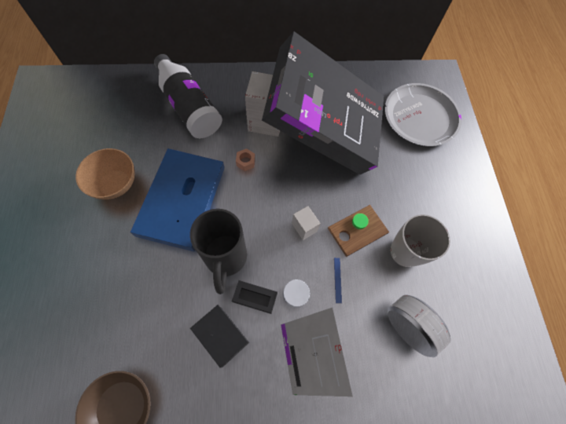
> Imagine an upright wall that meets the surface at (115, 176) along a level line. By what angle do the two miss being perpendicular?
roughly 0°
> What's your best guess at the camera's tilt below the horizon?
roughly 67°
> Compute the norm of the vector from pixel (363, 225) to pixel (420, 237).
roughly 93 mm
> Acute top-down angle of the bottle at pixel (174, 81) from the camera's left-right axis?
roughly 56°
